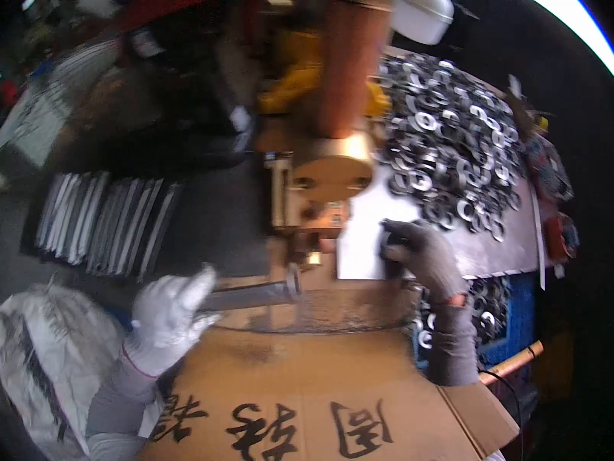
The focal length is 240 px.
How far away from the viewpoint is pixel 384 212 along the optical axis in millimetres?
473

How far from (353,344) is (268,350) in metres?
0.15

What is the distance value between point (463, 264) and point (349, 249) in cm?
31.3

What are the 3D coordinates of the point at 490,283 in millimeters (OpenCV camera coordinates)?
(596, 173, 576)

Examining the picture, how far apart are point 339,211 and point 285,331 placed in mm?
282

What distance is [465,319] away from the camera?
305mm

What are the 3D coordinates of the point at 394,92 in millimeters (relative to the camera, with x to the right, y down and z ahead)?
(243, -372, 528)

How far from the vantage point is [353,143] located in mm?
124

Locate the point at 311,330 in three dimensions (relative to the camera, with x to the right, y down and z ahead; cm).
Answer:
(1.0, 19.0, 42.0)

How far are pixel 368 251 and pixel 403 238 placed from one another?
75mm

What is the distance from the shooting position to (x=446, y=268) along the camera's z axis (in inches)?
13.10

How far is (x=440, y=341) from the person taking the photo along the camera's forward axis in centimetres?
31.6

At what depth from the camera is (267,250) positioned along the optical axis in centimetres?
42.9

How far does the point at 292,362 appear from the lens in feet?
1.09

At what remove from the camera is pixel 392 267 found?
1.445 feet

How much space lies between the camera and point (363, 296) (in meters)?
0.43
